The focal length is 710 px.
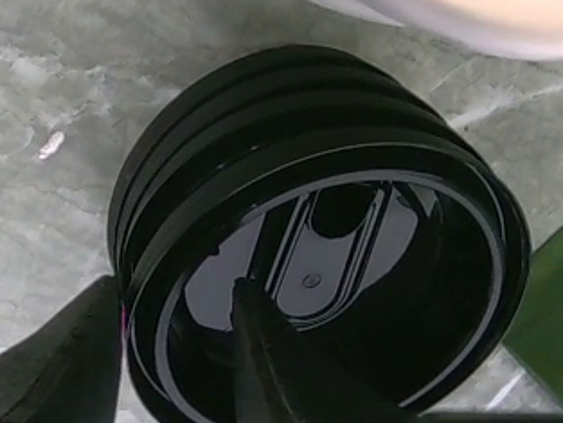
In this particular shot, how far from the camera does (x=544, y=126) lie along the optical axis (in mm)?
244

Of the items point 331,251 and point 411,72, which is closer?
point 331,251

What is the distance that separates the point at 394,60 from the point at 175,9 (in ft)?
0.22

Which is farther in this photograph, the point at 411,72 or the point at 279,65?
the point at 411,72

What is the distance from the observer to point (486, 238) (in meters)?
0.16

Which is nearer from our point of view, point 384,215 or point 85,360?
point 85,360

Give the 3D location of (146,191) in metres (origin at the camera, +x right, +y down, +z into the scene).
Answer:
(-0.029, -0.004, 0.151)

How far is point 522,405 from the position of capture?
321 millimetres

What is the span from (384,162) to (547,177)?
14.1 cm

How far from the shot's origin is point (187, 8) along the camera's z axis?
0.566ft

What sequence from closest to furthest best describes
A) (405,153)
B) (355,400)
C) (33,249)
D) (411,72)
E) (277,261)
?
(355,400) < (405,153) < (277,261) < (33,249) < (411,72)

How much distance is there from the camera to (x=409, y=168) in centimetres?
13.7

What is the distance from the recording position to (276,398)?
0.279ft

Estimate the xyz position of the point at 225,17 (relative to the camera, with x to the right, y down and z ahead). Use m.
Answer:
(-0.014, -0.049, 0.178)

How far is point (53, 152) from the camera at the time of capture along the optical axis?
0.17 meters

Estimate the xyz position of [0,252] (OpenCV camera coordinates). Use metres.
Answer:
(-0.075, 0.011, 0.182)

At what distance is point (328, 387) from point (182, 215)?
5.8cm

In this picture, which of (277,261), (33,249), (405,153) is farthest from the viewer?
(33,249)

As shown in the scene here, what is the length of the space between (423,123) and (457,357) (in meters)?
0.06

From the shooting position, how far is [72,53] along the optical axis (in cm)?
16.5

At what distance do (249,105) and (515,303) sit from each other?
0.08 metres

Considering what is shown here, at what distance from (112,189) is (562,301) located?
0.535ft

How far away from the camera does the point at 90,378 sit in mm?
109
